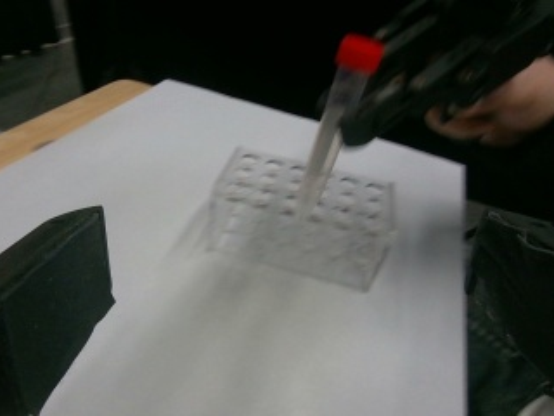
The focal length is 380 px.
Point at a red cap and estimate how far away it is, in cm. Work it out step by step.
Location: (360, 47)
Opposite edges: (339, 46), (380, 59)
Size in pixels = sqrt((380 - 339)**2 + (59 - 46)**2) = 43 px
Real size ~ 2.1 cm
Depth = focal length * real size / size in pixels = 380 * 2.1 / 43 = 18.6 cm
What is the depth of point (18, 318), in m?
0.061
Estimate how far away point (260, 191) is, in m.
0.330
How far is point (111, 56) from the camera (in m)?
1.450
